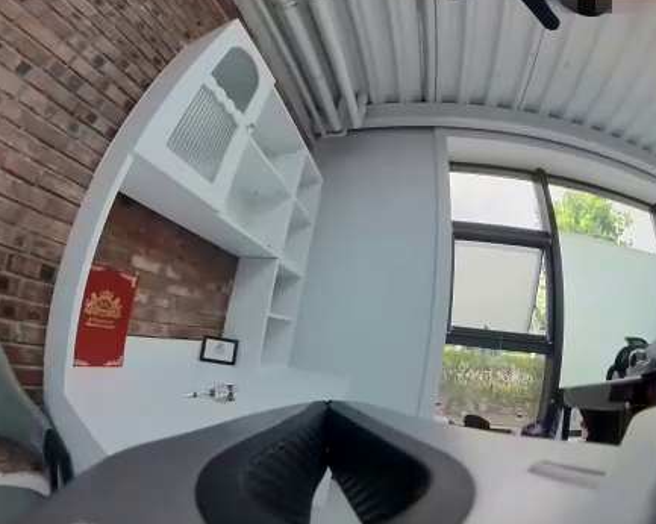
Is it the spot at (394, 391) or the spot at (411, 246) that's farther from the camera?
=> It would be the spot at (411, 246).
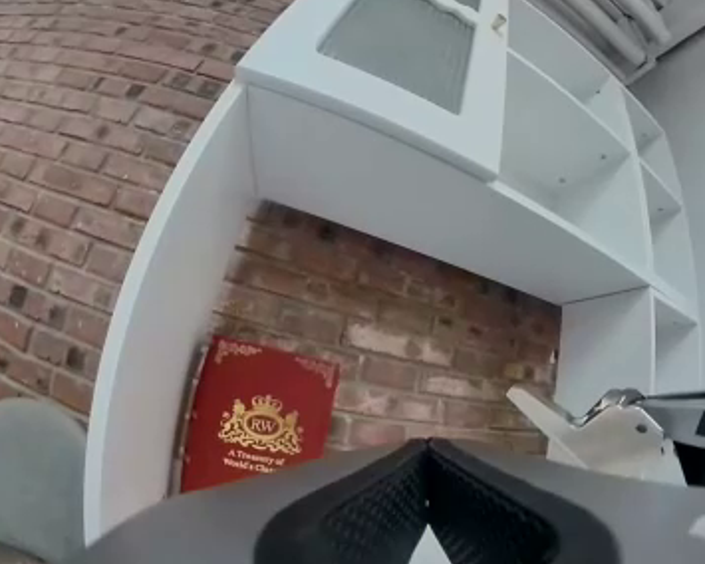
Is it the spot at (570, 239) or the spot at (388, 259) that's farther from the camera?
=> It would be the spot at (388, 259).
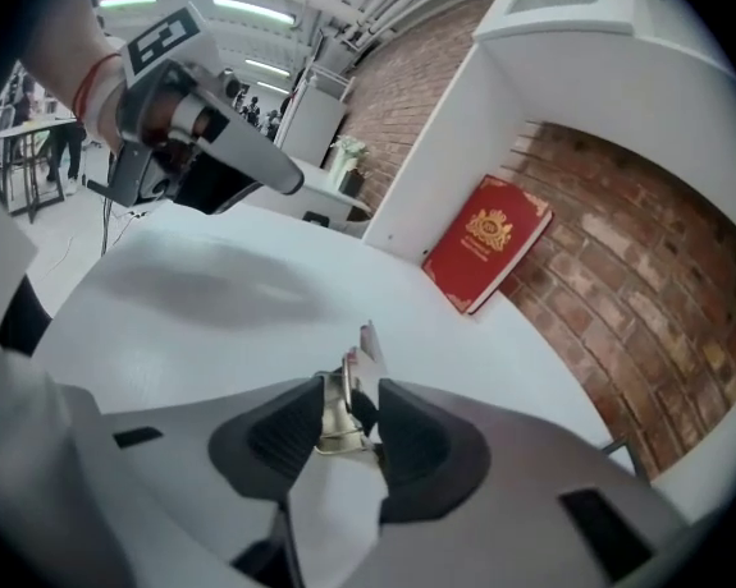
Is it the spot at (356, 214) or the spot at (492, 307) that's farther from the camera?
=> It would be the spot at (356, 214).
